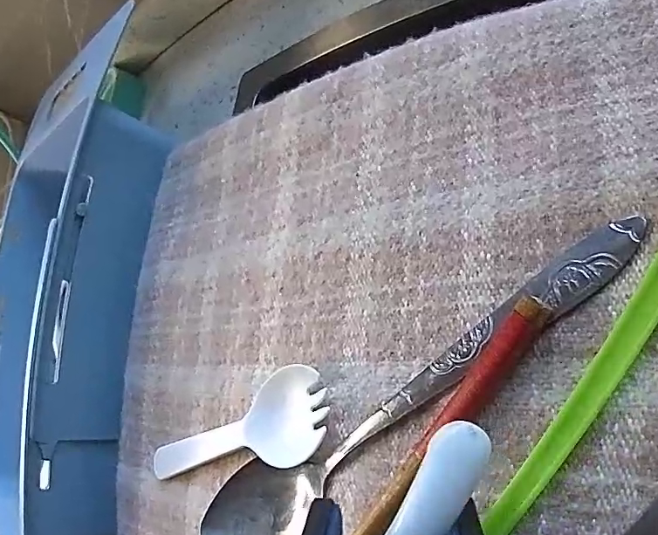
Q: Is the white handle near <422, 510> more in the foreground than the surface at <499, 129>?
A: Yes.
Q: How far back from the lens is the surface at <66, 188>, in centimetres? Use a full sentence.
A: The surface at <66, 188> appears at a camera distance of 24.4 centimetres.
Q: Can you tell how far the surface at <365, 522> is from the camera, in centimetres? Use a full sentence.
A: Relative to the camera, the surface at <365, 522> sits at a depth of 13.4 centimetres.
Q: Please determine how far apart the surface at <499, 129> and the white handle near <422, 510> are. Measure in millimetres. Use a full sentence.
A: The actual distance between the surface at <499, 129> and the white handle near <422, 510> is close to 103 millimetres.
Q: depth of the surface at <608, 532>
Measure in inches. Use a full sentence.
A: The distance between the lens and the surface at <608, 532> is 3.7 inches.
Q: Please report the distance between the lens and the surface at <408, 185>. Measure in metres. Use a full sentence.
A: Measured from the camera, the surface at <408, 185> is 0.160 metres away.
